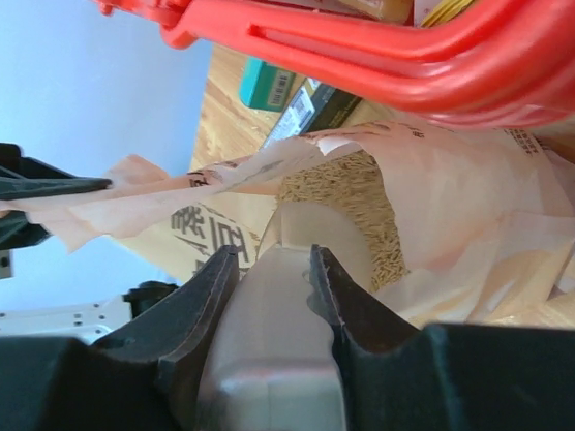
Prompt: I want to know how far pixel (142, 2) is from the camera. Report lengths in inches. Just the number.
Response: 8.9

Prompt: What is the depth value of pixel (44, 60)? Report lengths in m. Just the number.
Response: 0.674

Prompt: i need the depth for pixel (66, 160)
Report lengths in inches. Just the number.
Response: 30.3

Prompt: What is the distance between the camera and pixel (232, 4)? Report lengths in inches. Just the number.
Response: 4.6

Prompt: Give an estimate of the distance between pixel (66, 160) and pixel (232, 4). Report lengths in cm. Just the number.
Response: 75.7

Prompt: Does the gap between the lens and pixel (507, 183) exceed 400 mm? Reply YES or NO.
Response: NO.

